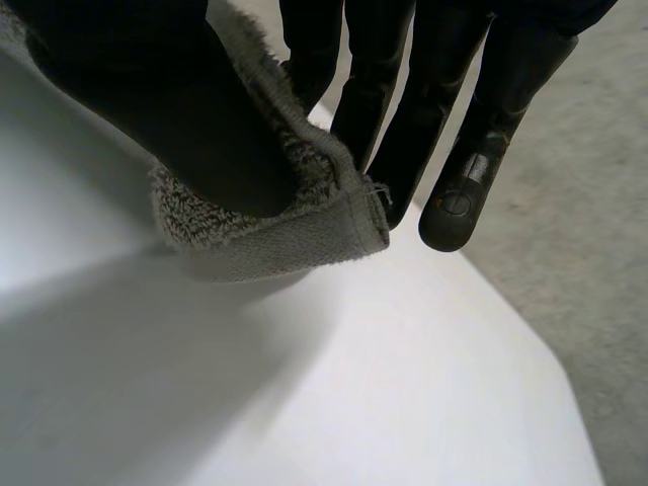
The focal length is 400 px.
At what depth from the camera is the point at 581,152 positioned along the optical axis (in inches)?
22.05

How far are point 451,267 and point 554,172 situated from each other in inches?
8.55

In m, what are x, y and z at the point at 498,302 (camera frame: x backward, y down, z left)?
(-0.602, 0.095, -0.270)

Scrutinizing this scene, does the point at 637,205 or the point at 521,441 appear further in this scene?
the point at 637,205

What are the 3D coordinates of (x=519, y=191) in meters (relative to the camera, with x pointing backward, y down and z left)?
(-0.603, -0.073, -0.303)

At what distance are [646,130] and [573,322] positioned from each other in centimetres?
29.3

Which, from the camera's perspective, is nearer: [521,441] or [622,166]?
[521,441]

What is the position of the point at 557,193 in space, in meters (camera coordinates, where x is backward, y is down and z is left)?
(-0.584, -0.068, -0.349)

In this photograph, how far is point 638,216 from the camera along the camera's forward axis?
552 mm

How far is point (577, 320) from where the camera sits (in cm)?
61.5

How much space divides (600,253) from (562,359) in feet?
0.602

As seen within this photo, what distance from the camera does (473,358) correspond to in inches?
14.78

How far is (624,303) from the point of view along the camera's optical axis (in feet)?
1.918

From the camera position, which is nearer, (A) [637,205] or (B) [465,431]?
(B) [465,431]

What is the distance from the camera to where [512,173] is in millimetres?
600

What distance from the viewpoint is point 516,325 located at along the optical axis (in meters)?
0.586

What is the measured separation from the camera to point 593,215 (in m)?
0.573

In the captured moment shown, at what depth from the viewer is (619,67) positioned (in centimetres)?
52.2

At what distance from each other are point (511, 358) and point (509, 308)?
7.43 inches

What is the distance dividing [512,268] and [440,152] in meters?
0.218

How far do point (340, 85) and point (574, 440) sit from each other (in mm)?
587
